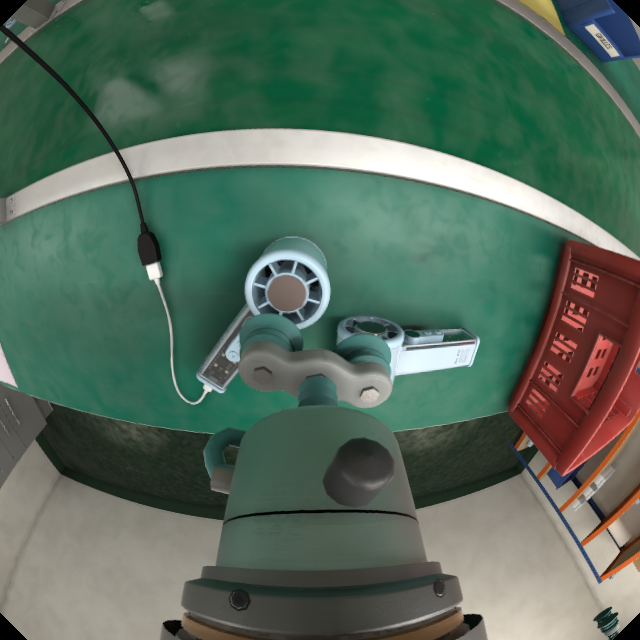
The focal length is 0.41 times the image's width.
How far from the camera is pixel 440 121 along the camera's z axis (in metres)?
0.188

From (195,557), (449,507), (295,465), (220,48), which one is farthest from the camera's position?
(449,507)

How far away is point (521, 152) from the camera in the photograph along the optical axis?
200 millimetres

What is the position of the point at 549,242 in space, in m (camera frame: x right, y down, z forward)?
(0.314, -0.106, 0.249)

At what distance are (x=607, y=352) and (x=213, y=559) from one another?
2.374m

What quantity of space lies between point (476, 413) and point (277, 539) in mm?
425

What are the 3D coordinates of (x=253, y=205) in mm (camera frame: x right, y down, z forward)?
(-59, -102, 213)

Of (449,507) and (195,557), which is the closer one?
(195,557)

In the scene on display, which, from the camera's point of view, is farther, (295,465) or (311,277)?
(311,277)

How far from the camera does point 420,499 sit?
180.0 centimetres

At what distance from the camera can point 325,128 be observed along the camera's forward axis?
18.9cm

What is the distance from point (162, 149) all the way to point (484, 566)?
2.669m

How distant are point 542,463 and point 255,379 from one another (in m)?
3.000

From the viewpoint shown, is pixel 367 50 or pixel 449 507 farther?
pixel 449 507

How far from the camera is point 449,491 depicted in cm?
183.8

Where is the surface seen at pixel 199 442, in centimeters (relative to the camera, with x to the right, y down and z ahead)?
(-71.3, 72.5, 131.7)

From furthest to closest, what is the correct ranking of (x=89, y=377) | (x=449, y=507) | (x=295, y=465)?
(x=449, y=507)
(x=89, y=377)
(x=295, y=465)

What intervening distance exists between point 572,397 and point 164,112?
1.877ft

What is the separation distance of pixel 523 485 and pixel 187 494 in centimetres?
315.6

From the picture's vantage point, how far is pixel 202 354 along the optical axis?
266 mm

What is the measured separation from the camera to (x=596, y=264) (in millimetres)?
191

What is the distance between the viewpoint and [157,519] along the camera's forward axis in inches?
54.77

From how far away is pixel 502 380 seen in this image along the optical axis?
331 mm
